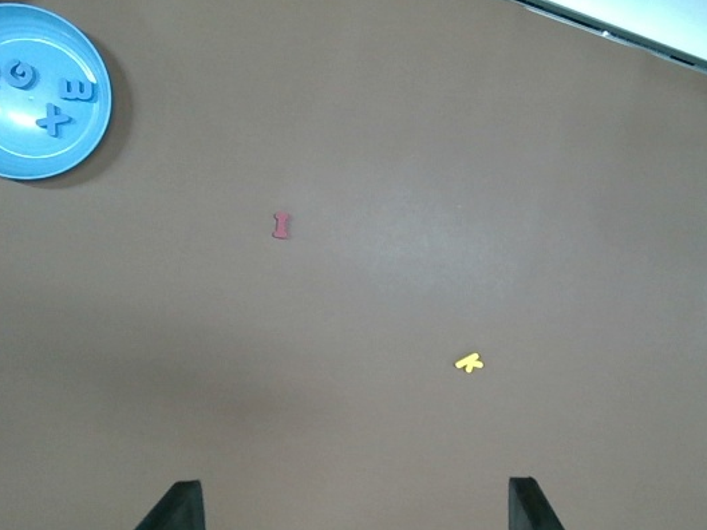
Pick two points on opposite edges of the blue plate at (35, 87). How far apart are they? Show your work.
True size ≈ 19.4 cm
Edges: (36, 8), (36, 178)
Size in the image = 178 - 8 = 170 px
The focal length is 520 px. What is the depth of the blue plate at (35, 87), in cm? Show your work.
Depth = focal length * true size / size in the image = 520 * 19.4 / 170 = 59.3 cm
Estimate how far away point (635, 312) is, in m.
0.726
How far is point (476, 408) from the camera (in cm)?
70.6
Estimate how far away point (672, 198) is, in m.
0.723
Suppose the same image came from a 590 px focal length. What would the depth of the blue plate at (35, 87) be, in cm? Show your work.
Depth = focal length * true size / size in the image = 590 * 19.4 / 170 = 67.3 cm
